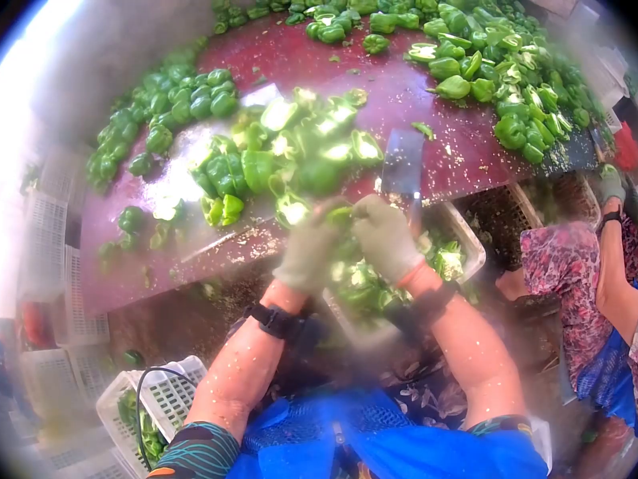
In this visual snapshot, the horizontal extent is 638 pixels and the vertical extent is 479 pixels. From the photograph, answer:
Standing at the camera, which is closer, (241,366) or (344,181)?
(241,366)

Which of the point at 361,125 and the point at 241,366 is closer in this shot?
the point at 241,366

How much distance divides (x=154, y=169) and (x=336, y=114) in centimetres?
58.3

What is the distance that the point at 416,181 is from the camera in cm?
48.7

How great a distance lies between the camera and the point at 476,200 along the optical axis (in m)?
0.693

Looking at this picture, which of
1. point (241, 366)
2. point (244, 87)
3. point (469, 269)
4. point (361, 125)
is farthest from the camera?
point (244, 87)

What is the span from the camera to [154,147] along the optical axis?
588 mm

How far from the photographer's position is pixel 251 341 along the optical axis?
0.277 metres

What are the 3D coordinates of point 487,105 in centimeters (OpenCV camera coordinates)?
(46.1, -38.2, 48.4)

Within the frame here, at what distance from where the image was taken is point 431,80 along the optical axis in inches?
20.81

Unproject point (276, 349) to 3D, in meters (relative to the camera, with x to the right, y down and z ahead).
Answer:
(-0.056, 0.142, 0.293)

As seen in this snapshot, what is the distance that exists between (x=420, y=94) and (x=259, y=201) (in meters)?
0.495

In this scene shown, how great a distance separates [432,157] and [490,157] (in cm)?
16.1

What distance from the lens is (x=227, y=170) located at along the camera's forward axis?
0.497 metres

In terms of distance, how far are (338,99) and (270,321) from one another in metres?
0.498

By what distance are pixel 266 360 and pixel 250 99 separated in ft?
2.180

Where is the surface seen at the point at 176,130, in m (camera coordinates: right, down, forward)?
(-0.458, -0.360, 0.642)

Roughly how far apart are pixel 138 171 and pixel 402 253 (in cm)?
76.0

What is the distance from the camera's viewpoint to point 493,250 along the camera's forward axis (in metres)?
0.690

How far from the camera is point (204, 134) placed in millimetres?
619

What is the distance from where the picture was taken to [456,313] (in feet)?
0.822

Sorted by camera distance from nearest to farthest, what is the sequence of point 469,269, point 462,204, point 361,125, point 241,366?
point 241,366 → point 469,269 → point 361,125 → point 462,204

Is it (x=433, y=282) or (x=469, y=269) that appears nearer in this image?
(x=433, y=282)
